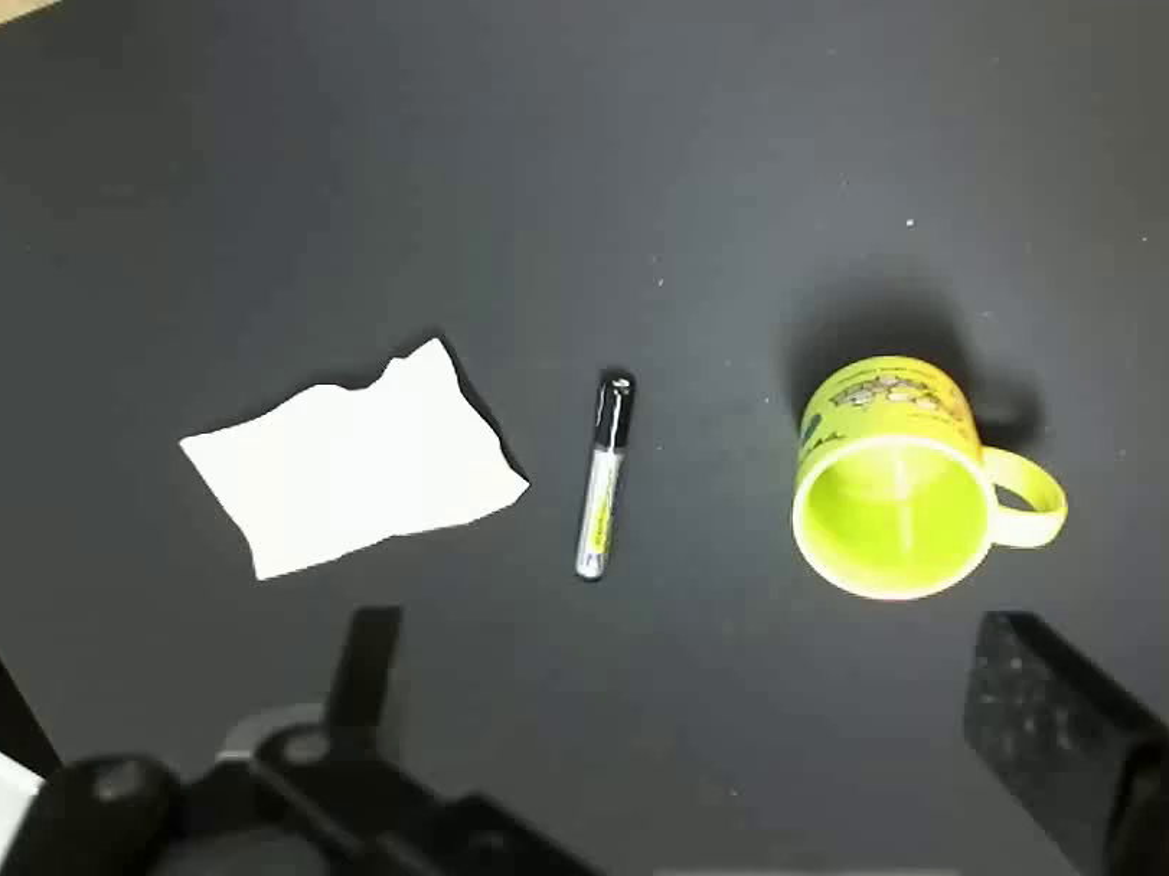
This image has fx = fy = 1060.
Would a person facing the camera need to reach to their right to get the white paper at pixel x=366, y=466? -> Yes
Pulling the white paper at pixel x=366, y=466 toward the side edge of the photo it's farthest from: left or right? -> Right
